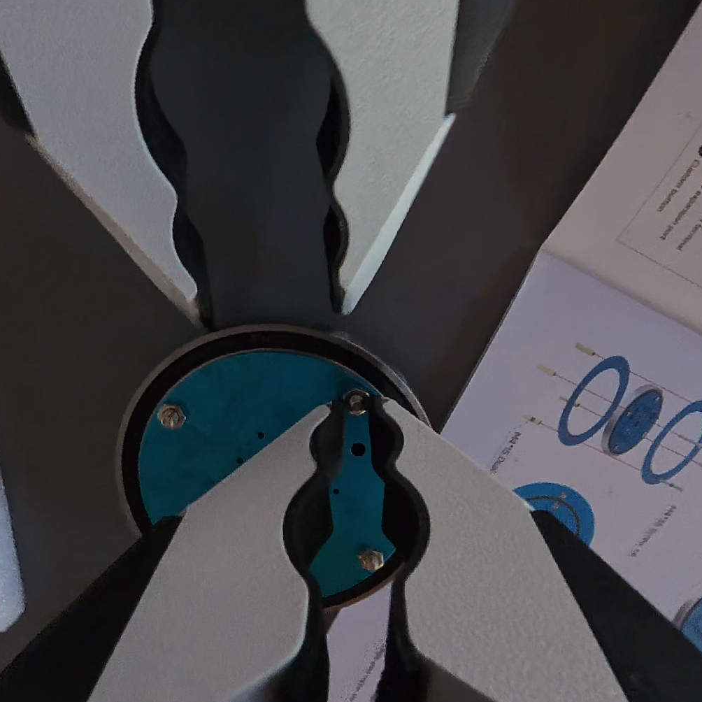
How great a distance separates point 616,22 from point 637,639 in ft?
0.500

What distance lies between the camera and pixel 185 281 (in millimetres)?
137

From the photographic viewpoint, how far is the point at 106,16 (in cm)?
9.7

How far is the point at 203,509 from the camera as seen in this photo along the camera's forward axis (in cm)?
9.4

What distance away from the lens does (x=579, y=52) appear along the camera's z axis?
0.161 metres

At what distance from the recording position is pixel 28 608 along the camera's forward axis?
0.653ft

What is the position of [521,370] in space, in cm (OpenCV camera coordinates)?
(5.4, 0.8, 17.6)

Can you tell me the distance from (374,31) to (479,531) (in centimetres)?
8.3

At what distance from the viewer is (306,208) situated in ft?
0.556

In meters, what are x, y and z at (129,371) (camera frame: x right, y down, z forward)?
(-0.069, 0.009, 0.180)

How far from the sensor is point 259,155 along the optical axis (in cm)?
16.7

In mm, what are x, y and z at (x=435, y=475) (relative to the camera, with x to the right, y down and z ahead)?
(16, 24, 102)

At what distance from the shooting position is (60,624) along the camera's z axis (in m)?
0.071

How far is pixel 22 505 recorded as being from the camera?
190 mm
